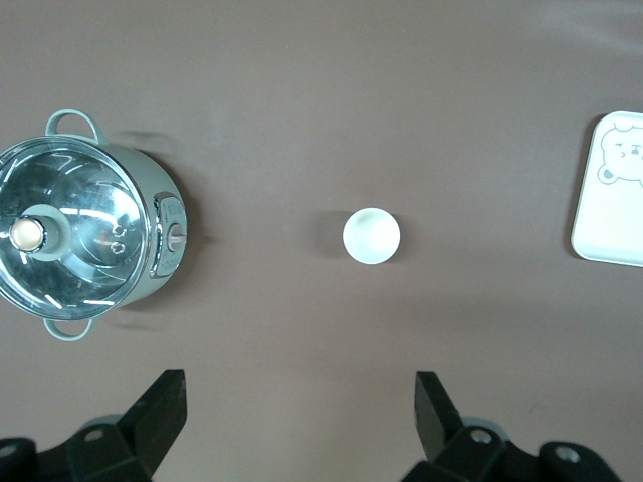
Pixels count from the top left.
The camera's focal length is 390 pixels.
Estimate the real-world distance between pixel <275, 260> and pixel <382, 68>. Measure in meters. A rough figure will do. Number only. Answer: 0.34
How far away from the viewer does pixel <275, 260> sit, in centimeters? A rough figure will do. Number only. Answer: 63
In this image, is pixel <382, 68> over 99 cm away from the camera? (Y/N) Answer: N
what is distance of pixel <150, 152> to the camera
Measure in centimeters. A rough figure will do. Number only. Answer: 62
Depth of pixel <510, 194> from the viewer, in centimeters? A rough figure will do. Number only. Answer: 59
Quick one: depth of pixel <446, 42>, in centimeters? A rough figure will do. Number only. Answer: 57
